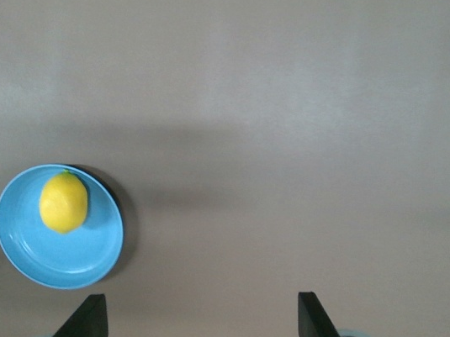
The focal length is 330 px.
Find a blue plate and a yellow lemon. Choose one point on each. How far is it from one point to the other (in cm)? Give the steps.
Blue plate: pixel (79, 260), depth ≈ 51.9 cm
Yellow lemon: pixel (64, 203), depth ≈ 44.9 cm
Gap across the image ≈ 9.8 cm
Depth gap = 51.9 - 44.9 = 7.0 cm
Straight-line distance = √(gap across the image² + depth gap²) = √(9.8² + 7.0²) = 12.0 cm
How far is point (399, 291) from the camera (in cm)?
50.8
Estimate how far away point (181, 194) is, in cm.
50.2
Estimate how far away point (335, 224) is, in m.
0.496
